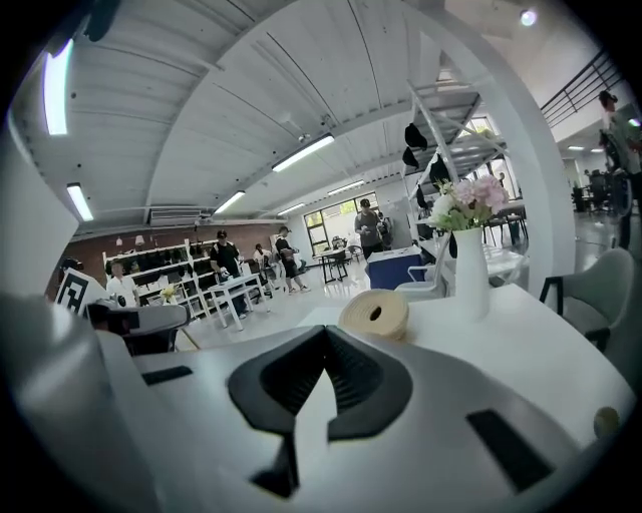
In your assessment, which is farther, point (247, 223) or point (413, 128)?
point (247, 223)

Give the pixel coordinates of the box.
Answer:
[373,315]

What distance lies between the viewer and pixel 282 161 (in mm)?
2231

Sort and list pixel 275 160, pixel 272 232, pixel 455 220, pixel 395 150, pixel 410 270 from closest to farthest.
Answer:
1. pixel 455 220
2. pixel 410 270
3. pixel 275 160
4. pixel 395 150
5. pixel 272 232

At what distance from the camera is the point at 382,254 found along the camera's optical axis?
2.032m

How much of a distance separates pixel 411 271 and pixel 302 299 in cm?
226.7

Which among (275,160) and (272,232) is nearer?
(275,160)

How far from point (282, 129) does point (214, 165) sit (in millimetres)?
1402

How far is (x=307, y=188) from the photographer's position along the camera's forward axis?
4404mm

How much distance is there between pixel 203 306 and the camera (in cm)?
307.0

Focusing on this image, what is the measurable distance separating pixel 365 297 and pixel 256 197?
4.672m

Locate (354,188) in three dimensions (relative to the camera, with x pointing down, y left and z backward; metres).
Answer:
(-1.995, -0.874, -4.389)

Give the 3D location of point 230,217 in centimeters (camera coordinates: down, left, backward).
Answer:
(-116.5, 311.5, -436.4)

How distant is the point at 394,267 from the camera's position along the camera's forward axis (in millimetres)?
1700

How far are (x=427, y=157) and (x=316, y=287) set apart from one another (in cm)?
335.2

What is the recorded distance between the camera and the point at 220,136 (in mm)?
1560

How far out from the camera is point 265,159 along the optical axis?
2536 millimetres

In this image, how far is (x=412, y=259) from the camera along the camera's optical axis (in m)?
1.610
